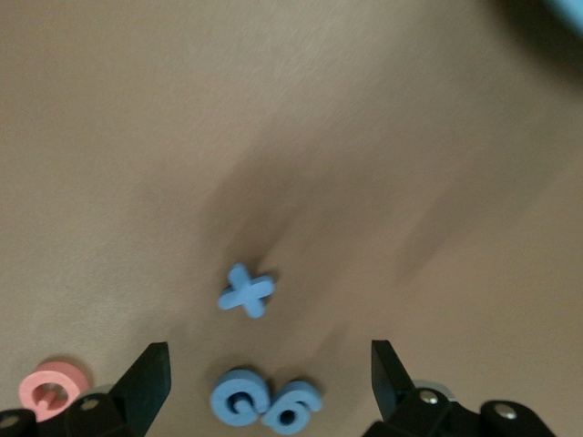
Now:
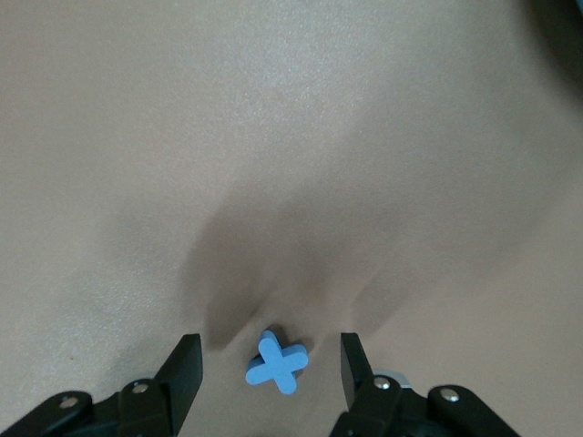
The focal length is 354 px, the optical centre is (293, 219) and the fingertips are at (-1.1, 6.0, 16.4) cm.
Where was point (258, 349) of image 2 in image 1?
[229, 278]
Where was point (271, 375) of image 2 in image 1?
[240, 301]
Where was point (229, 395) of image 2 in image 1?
[205, 320]
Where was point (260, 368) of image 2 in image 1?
[231, 295]
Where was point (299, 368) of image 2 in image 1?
[265, 295]
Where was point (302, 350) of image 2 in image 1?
[269, 280]
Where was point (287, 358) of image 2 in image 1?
[254, 286]
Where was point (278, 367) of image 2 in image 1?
[246, 294]
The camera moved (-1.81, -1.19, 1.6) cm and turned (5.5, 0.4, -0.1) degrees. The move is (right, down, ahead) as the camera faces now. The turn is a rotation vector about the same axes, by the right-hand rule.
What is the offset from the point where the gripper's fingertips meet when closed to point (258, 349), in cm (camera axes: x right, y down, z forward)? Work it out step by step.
Match in image 1: (229, 278)
Lens distortion: small
Without the rotation = (229, 278) rotated by (-5.5, -0.4, 0.1) degrees = (225, 314)
Parallax in y = 314 − 349 = -35 px
Pixels from centre = 314 − 219 = 95 px
Depth = (focal length × move down − pixels from centre × move ahead) / parallax = (354 × (-1.19) − 95 × 1.6) / (-35) = (-421.26 − 152) / (-35) = -573.26 / (-35) = 16.4 cm
Right of the camera = (x − centre x) × depth / focal length = (258 − 293) × 16.4 / 354 = -1.6 cm
Down from the camera = (y − centre y) × depth / focal length = (349 − 219) × 16.4 / 354 = 6.0 cm
From the fingertips = (right, down, depth) − fingertips = (-1.6, 6.0, 16.4) − (-1.1, 6.0, 16.4) = (-0.5, 0.0, 0.0) cm
Would closing now pinch that exact spot? yes
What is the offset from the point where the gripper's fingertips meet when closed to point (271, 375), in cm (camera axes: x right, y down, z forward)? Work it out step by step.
Match in image 1: (240, 301)
Lens distortion: small
Without the rotation = (240, 301) rotated by (-5.5, -0.4, 0.1) degrees = (236, 338)
Parallax in y = 338 − 375 = -37 px
Pixels from centre = 338 − 219 = 119 px
Depth = (focal length × move down − pixels from centre × move ahead) / parallax = (354 × (-1.19) − 119 × 1.6) / (-37) = (-421.26 − 190.4) / (-37) = -611.66 / (-37) = 16.5 cm
Right of the camera = (x − centre x) × depth / focal length = (271 − 293) × 16.5 / 354 = -1.0 cm
Down from the camera = (y − centre y) × depth / focal length = (375 − 219) × 16.5 / 354 = 7.3 cm
From the fingertips = (right, down, depth) − fingertips = (-1.0, 7.3, 16.5) − (-1.1, 6.0, 16.4) = (0.1, 1.3, 0.1) cm
Would closing now pinch that exact spot? maybe
